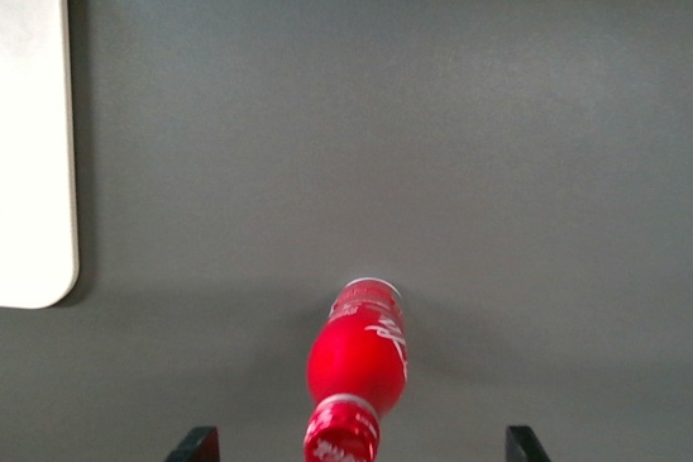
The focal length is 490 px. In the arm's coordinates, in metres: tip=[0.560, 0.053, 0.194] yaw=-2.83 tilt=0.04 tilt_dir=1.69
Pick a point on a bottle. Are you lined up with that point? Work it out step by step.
Bottle: at (358, 358)
Going straight down, the gripper lands at: (362, 402)
Gap right in the image ≈ -0.004 m
Gap up in the image ≈ 0.005 m
Image right, in the arm's axes = (cos(yaw), sin(yaw)) = (cos(-2.83), sin(-2.83)) = (-0.952, -0.307)
Image up, in the arm's axes = (-sin(yaw), cos(yaw)) = (0.307, -0.952)
Move = gap right · image right + gap up · image up = -0.004 · (-0.952, -0.307) + 0.005 · (0.307, -0.952) = (0.005, -0.004) m
Target = tip + move = (0.560, 0.053) + (0.005, -0.004) = (0.565, 0.049) m
Length of the move = √(0.005² + (-0.004)²) = 0.006 m
Lined up (within 0.02 m)? 0.006 < 0.02, so yes
